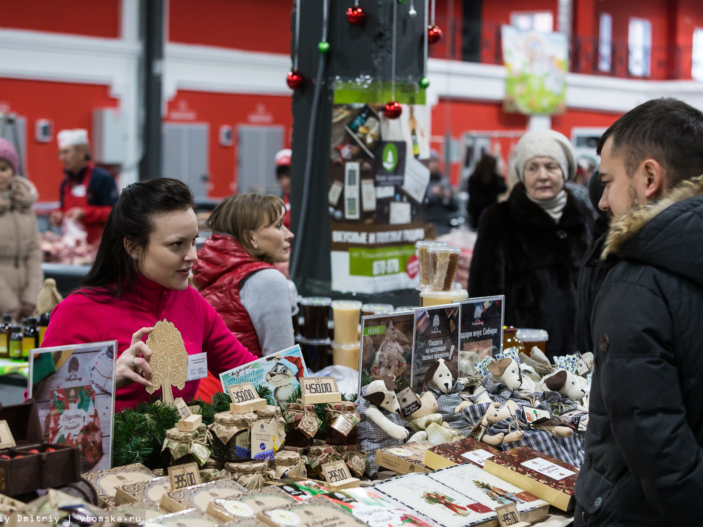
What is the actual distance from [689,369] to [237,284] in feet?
5.45

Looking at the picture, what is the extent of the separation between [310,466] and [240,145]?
11.6m

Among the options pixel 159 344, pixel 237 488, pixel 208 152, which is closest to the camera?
pixel 237 488

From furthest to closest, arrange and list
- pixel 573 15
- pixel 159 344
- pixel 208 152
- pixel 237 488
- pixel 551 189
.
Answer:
pixel 573 15 > pixel 208 152 > pixel 551 189 > pixel 159 344 > pixel 237 488

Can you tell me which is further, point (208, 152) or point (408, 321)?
point (208, 152)

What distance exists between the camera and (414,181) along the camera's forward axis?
3647mm

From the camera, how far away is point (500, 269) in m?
3.40

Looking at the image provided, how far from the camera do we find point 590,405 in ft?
4.74

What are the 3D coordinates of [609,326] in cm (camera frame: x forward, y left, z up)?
(130, -44, -11)

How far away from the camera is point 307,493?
1.47m

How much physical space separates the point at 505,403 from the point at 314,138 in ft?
6.36

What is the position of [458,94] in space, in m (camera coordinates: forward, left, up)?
(15.05, -2.12, 3.36)

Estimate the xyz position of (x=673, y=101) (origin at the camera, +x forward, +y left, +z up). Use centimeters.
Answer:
(141, -60, 30)

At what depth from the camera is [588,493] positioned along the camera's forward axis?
1.41 meters

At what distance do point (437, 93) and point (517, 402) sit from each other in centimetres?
1324

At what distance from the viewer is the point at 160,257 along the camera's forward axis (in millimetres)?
1954

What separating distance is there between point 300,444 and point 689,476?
85 cm

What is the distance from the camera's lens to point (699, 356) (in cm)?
129

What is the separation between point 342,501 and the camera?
4.81 ft

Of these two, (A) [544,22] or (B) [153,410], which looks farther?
(A) [544,22]

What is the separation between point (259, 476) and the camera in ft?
5.13

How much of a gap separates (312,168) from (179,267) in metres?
1.74

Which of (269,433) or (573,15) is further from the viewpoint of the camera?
(573,15)
